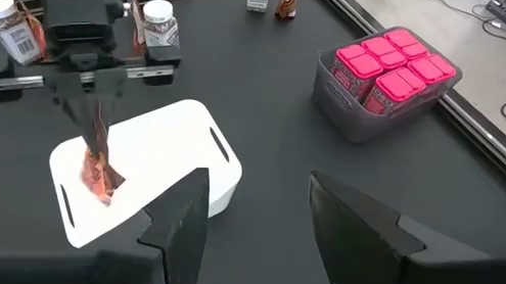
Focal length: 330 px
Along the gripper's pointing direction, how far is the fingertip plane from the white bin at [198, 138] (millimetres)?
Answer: 296 millimetres.
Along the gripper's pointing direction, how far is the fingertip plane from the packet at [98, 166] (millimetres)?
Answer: 165 millimetres.
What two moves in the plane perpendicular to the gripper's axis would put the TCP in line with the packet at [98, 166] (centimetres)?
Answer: 12.8 centimetres to the left, then 8.2 centimetres down.
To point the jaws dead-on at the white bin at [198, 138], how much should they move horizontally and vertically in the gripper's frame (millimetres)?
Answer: 52 millimetres to the left, then 111 millimetres down.
